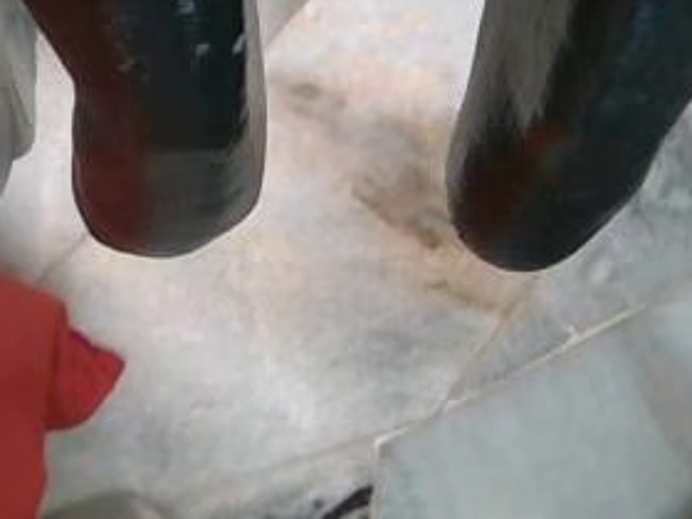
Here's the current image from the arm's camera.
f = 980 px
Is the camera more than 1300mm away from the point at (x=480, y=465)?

No

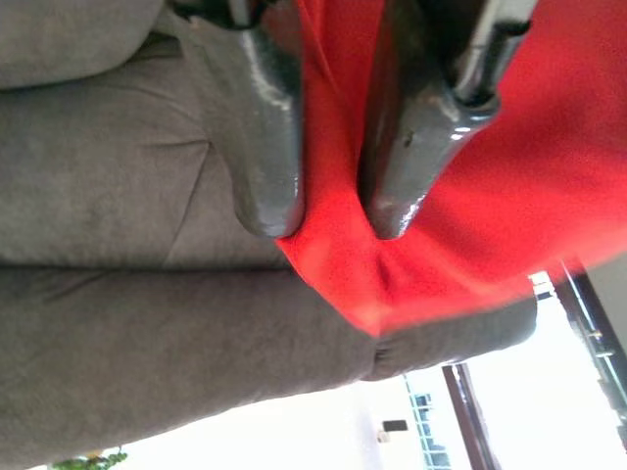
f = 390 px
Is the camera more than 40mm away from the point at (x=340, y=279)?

Yes

